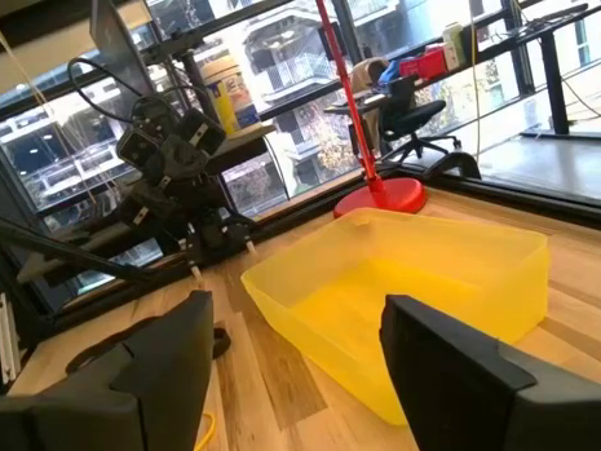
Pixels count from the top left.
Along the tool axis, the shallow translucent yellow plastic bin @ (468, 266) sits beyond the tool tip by 0.277 m.
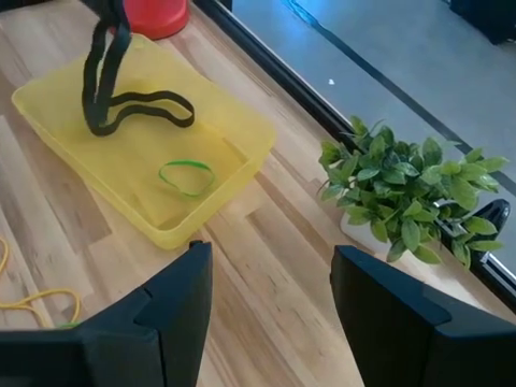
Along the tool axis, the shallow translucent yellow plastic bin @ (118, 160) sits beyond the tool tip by 0.320 m.
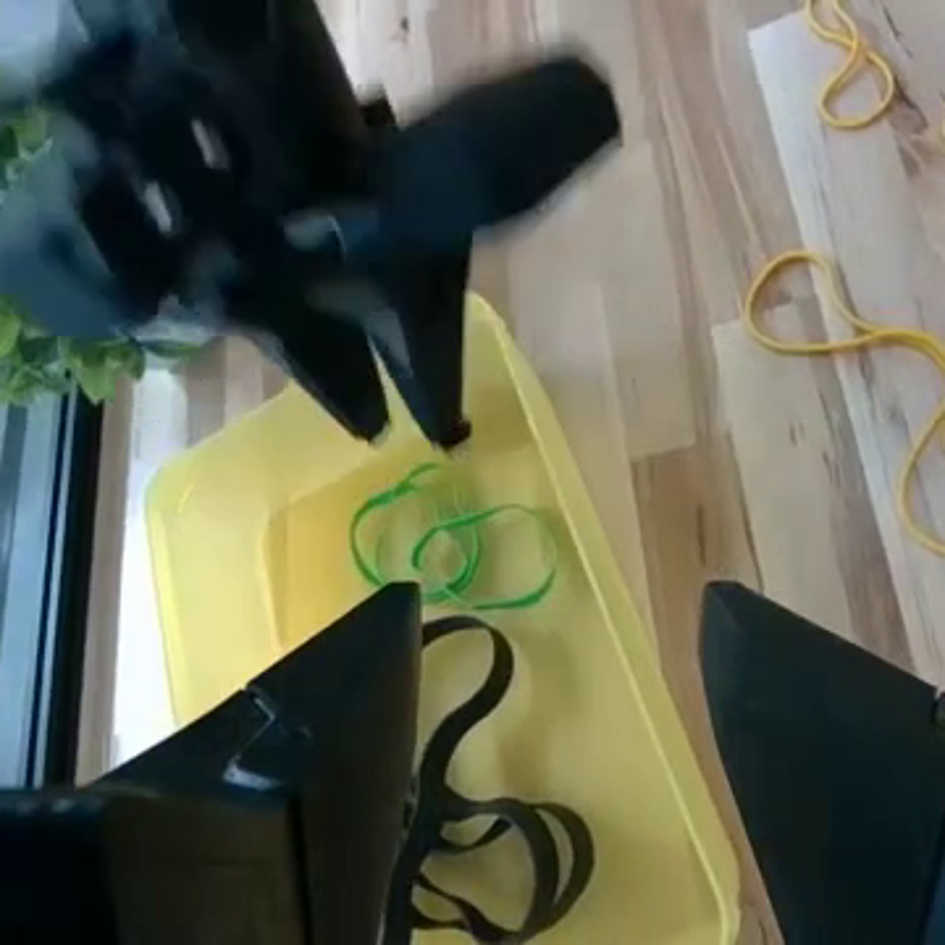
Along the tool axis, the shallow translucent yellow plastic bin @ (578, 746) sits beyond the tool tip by 0.182 m.
